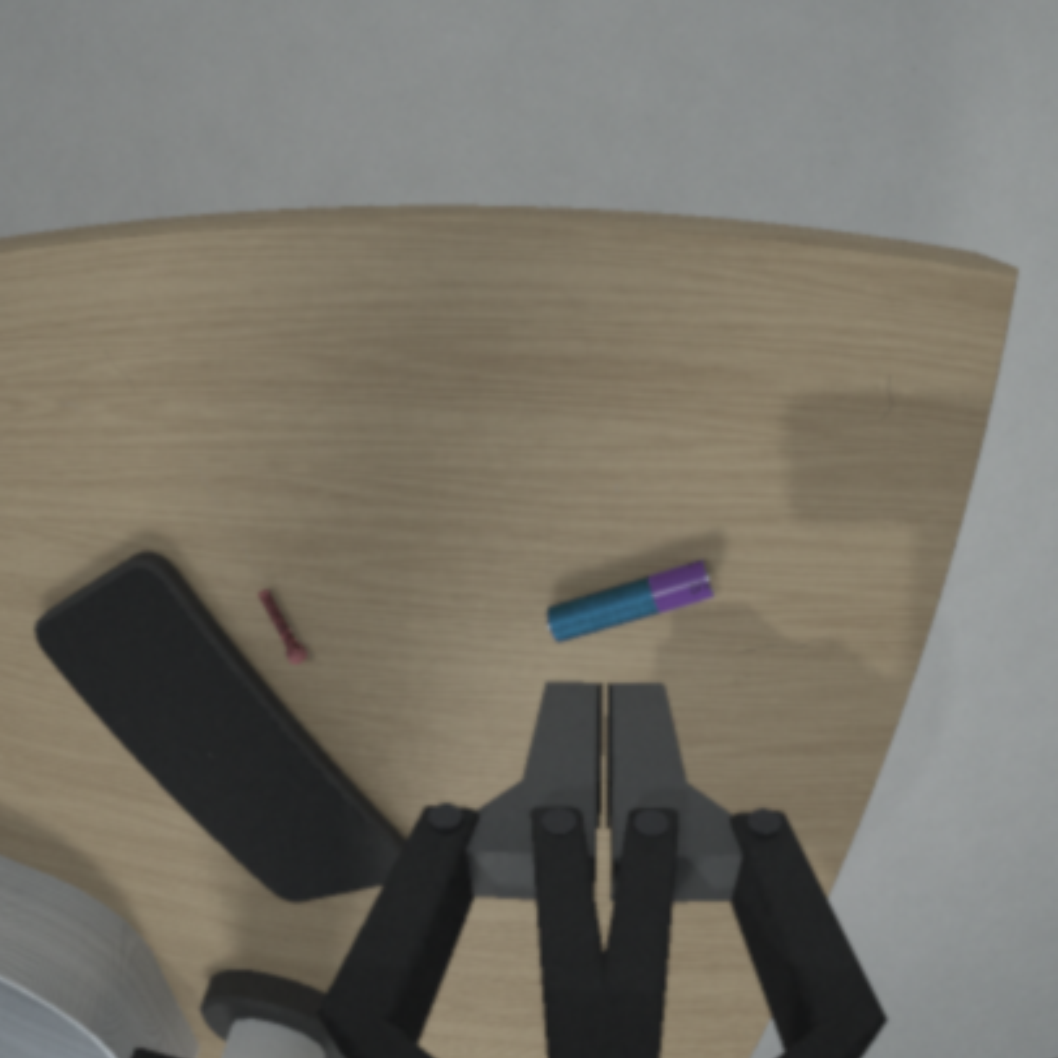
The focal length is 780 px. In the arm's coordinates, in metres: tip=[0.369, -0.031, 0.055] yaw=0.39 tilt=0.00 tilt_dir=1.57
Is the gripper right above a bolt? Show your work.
Bolt: pixel (282, 629)
Where the gripper would land: (605, 504)
Offset right in the picture ≈ -0.093 m
Offset up in the picture ≈ -0.041 m
Picture right, in the arm's axes = (cos(yaw), sin(yaw)) = (cos(0.39), sin(0.39)) = (0.925, 0.380)
Picture up, in the arm's axes = (-sin(yaw), cos(yaw)) = (-0.380, 0.925)
Move = offset right × picture right + offset up × picture up = -0.093 × (0.925, 0.380) + (-0.041) × (-0.380, 0.925) = (-0.070, -0.073) m
Target = tip + move = (0.369, -0.031) + (-0.070, -0.073) = (0.299, -0.104) m
Length of the move = √((-0.070)² + (-0.073)²) = 0.101 m
Lined up (within 0.02 m)? 0.101 ≥ 0.02, so no
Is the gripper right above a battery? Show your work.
Battery: pixel (629, 600)
Where the gripper would land: (605, 504)
Offset right in the picture ≈ 0.007 m
Offset up in the picture ≈ -0.023 m
Picture right, in the arm's axes = (cos(yaw), sin(yaw)) = (cos(0.39), sin(0.39)) = (0.925, 0.380)
Picture up, in the arm's axes = (-sin(yaw), cos(yaw)) = (-0.380, 0.925)
Move = offset right × picture right + offset up × picture up = 0.007 × (0.925, 0.380) + (-0.023) × (-0.380, 0.925) = (0.015, -0.019) m
Target = tip + move = (0.369, -0.031) + (0.015, -0.019) = (0.384, -0.050) m
Length of the move = √(0.015² + (-0.019)²) = 0.024 m
Lined up (within 0.02 m)? 0.024 ≥ 0.02, so no
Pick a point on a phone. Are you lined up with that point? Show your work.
Phone: pixel (214, 733)
Where the gripper would land: (605, 504)
Offset right in the picture ≈ -0.126 m
Offset up in the picture ≈ -0.083 m
Picture right, in the arm's axes = (cos(yaw), sin(yaw)) = (cos(0.39), sin(0.39)) = (0.925, 0.380)
Picture up, in the arm's axes = (-sin(yaw), cos(yaw)) = (-0.380, 0.925)
Move = offset right × picture right + offset up × picture up = -0.126 × (0.925, 0.380) + (-0.083) × (-0.380, 0.925) = (-0.085, -0.125) m
Target = tip + move = (0.369, -0.031) + (-0.085, -0.125) = (0.284, -0.156) m
Length of the move = √((-0.085)² + (-0.125)²) = 0.151 m
Lined up (within 0.02 m)? 0.151 ≥ 0.02, so no
